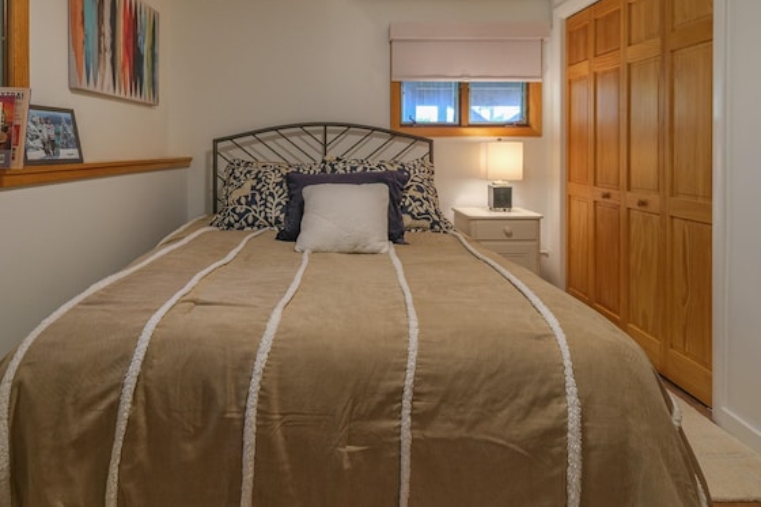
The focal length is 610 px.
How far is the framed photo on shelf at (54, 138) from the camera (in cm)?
238.7
